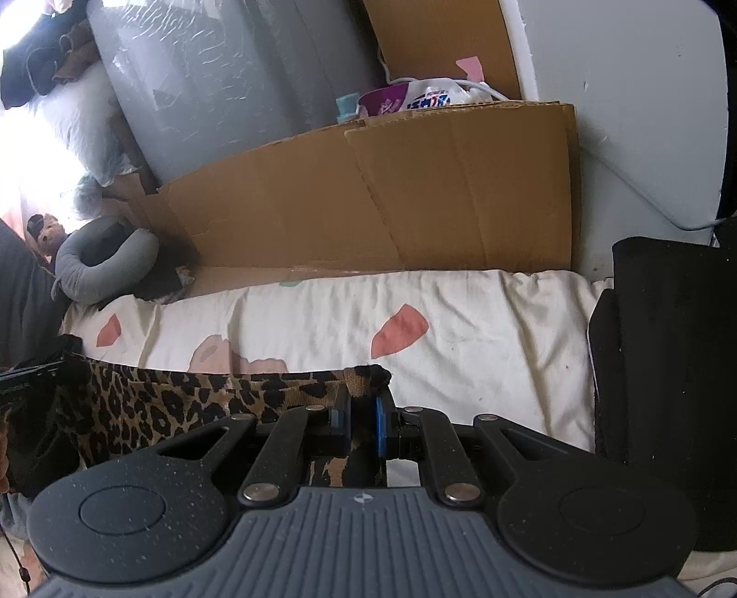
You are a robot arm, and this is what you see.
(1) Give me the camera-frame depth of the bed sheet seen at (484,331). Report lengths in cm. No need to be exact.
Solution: 33 centimeters
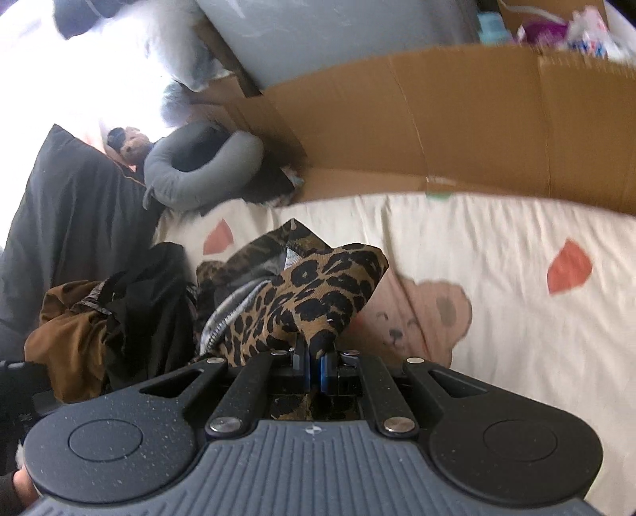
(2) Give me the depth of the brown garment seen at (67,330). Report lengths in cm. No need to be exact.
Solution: 40 centimeters
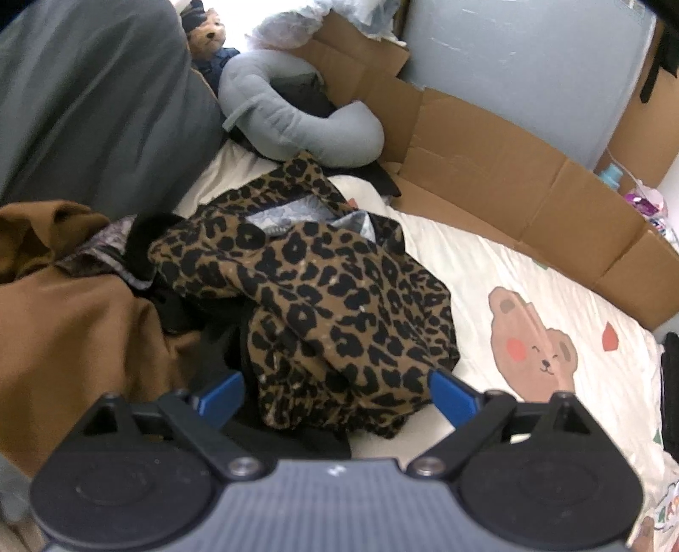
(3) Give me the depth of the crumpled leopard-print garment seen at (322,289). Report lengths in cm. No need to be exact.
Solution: 24 centimeters
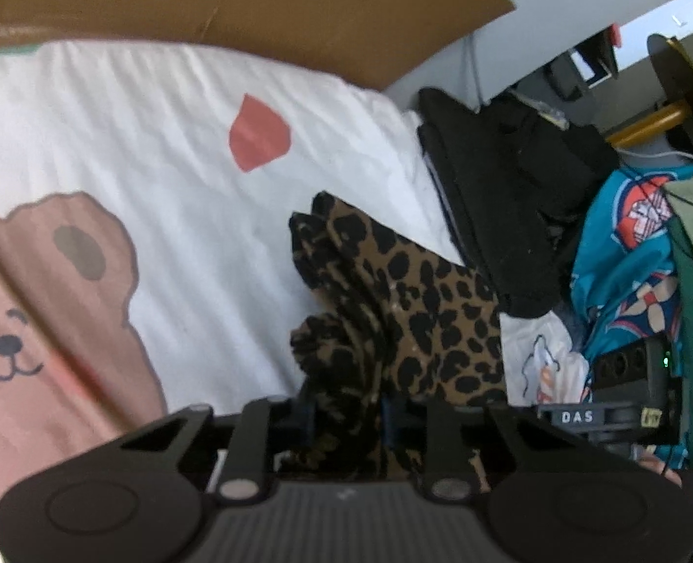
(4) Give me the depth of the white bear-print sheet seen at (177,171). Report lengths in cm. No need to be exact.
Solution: 21 centimeters
